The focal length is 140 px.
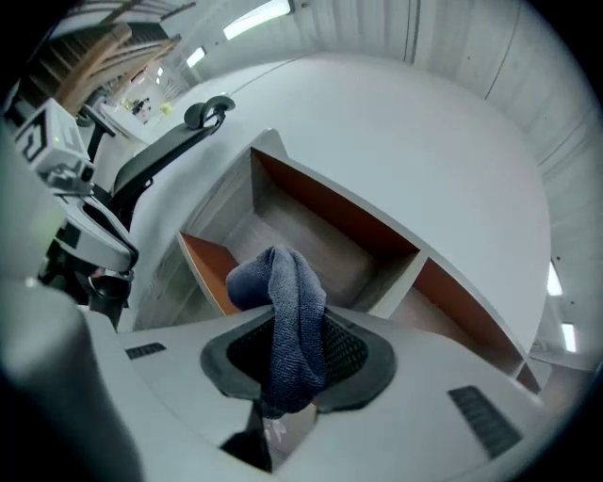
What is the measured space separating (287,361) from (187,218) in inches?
10.32

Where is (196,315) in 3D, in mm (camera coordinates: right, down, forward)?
(-278, 207, 297)

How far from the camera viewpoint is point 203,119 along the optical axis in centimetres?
33.6

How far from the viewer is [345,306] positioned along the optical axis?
9.56 inches

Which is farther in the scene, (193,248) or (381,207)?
(381,207)

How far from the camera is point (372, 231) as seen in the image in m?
0.168

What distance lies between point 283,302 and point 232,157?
20.62 inches

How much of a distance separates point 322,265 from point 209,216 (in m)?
0.239

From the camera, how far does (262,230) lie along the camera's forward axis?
0.322 meters

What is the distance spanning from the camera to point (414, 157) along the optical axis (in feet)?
0.934

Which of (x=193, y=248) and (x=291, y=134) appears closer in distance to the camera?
(x=193, y=248)

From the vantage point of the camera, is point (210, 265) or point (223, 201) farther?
point (223, 201)

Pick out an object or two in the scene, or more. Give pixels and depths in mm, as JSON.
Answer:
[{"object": "shelf", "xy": [311, 235], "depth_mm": 293}, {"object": "cloth", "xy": [287, 311], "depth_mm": 88}]

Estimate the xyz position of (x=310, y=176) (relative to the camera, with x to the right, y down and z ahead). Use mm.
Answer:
(10, -76, 171)

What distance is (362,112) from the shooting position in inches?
14.46

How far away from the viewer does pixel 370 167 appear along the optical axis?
303 mm

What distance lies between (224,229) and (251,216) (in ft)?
0.230

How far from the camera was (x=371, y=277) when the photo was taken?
242mm
